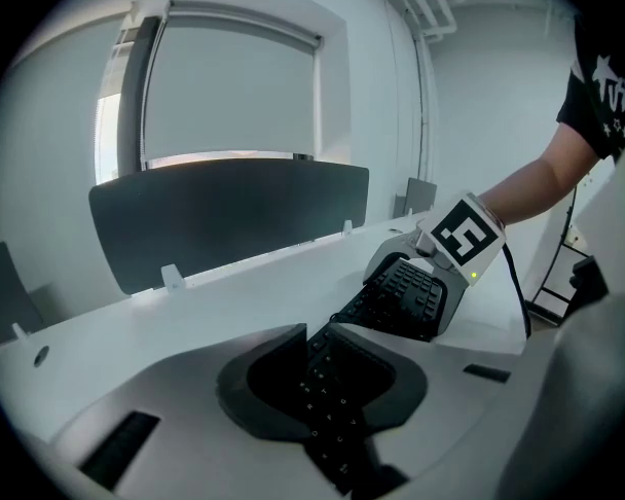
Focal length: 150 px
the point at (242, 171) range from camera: 29 cm.
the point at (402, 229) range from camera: 63 cm.
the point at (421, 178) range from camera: 114 cm.
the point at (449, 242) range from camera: 13 cm.
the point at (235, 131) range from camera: 44 cm.
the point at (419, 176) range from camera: 115 cm.
